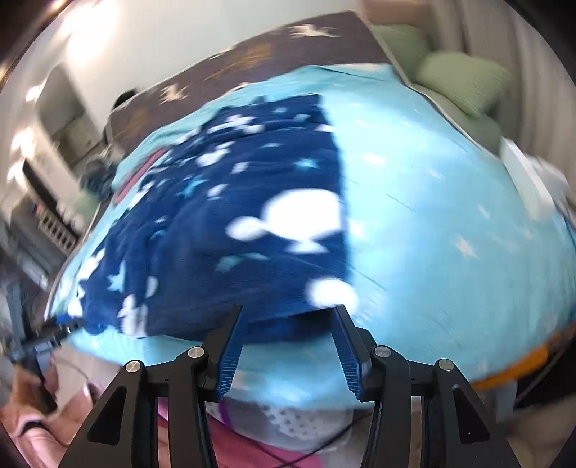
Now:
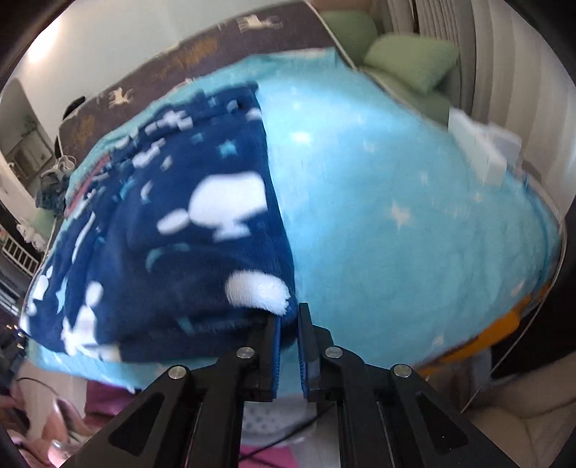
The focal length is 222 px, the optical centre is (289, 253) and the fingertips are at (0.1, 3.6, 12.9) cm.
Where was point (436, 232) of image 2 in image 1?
[491, 264]
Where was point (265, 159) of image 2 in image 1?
[342, 177]
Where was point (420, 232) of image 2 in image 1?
[478, 264]
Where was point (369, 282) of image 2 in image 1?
[433, 307]
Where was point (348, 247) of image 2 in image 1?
[418, 272]
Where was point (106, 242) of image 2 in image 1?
[166, 236]
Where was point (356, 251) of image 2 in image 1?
[425, 277]
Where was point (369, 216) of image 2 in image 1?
[436, 244]
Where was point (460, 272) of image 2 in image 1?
[508, 305]
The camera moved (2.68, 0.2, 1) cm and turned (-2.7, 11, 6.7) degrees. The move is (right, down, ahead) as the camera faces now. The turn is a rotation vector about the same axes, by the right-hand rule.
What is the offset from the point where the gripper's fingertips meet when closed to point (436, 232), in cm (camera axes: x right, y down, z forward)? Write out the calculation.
Match in image 1: (491, 264)
Lens distortion: too large to triangulate
Depth ≈ 15.9 cm
Right of the camera ≈ 12.5 cm
Down from the camera ≈ -1.8 cm
From the fingertips = (right, down, depth) - fingertips = (12.5, -1.8, 15.9) - (0.1, 3.6, 12.9) = (12.4, -5.4, 3.0) cm
Between the fingers? no
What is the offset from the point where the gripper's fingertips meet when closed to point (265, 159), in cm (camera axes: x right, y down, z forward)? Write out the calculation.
Match in image 1: (342, 177)
Lens distortion: too large to triangulate
Depth ≈ 19.9 cm
Right of the camera ≈ -2.3 cm
Down from the camera ≈ -9.0 cm
From the fingertips = (right, down, depth) - fingertips = (-2.3, -9.0, 19.9) - (0.1, 3.6, 12.9) = (-2.4, -12.6, 7.0) cm
Between the fingers? no
